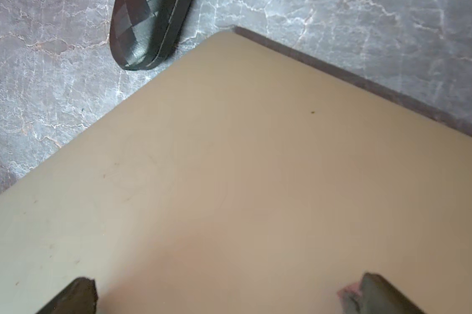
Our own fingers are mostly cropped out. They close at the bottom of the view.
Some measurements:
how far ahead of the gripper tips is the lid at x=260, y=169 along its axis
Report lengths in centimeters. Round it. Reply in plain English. The approach depth from the fingertips to the lid at x=260, y=169 is about 5 cm.
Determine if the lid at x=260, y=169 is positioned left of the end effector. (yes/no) No.
